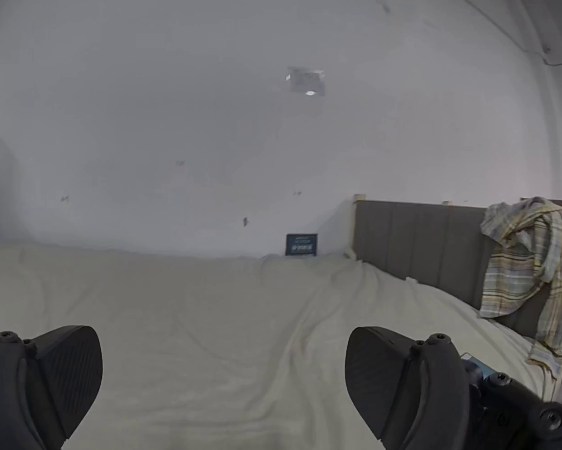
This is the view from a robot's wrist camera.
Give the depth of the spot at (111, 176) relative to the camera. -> ~1.087 m
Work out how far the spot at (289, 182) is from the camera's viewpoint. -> ~1.345 m
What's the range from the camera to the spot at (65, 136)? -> ~0.979 m
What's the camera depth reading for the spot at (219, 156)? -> ~1.232 m
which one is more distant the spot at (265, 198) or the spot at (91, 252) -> the spot at (265, 198)
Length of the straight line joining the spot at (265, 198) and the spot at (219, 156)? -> ~0.319 m
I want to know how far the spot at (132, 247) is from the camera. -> ~1.155 m
